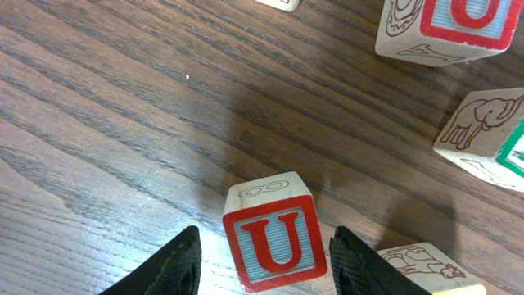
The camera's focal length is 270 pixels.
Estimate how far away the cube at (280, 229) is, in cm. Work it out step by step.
Actual size ≈ 2.9 cm
Opposite edges: (229, 242), (318, 220)
Apparent size = √((318 − 229)² + (242 − 220)²) = 92 px
Depth = focal length × actual size / apparent size = 270 × 2.9 / 92 = 8.5 cm
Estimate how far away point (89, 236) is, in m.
0.115
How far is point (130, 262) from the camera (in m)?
0.118
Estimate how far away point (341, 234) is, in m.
0.084
